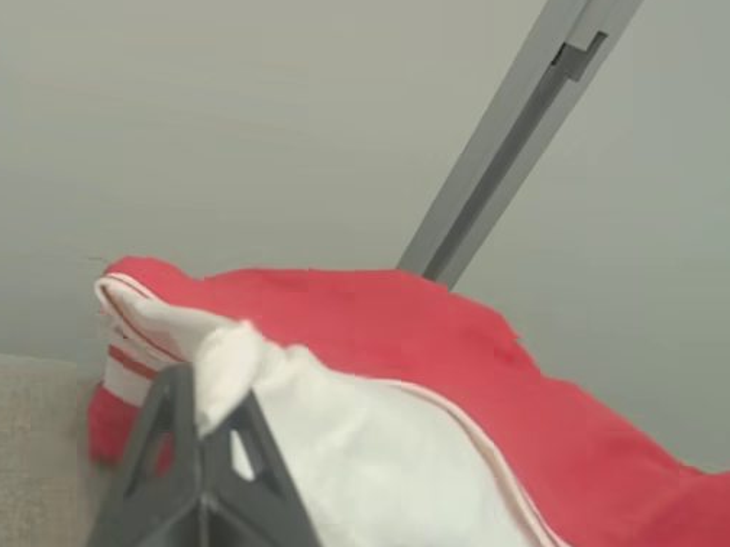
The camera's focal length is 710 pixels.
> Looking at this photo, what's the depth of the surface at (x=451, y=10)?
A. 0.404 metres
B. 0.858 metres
A. 0.404 metres
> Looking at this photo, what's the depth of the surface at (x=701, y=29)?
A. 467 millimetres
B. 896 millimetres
A. 467 millimetres
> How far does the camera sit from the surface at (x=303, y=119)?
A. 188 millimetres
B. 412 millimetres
B. 412 millimetres
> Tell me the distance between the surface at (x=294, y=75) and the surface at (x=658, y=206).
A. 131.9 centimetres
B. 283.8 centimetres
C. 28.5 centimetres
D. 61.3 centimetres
C. 28.5 centimetres
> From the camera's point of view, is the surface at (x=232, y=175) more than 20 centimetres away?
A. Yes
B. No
A. Yes
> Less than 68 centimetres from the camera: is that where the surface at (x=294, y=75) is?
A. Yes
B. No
A. Yes
